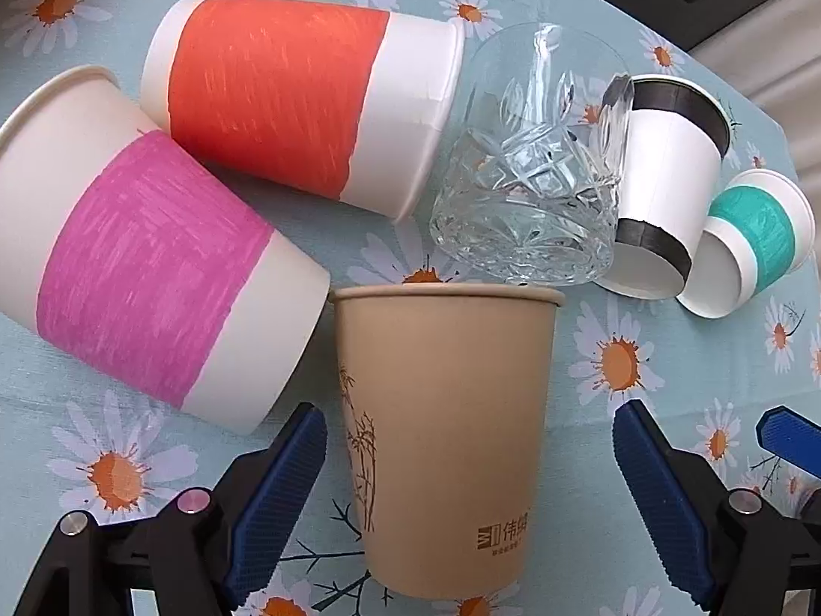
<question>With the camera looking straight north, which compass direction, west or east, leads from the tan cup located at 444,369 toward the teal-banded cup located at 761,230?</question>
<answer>east</answer>
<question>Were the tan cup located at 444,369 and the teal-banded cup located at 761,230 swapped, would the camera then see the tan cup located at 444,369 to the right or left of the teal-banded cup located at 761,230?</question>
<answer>right</answer>
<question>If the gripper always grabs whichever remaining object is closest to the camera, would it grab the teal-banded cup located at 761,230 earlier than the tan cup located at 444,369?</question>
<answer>no</answer>
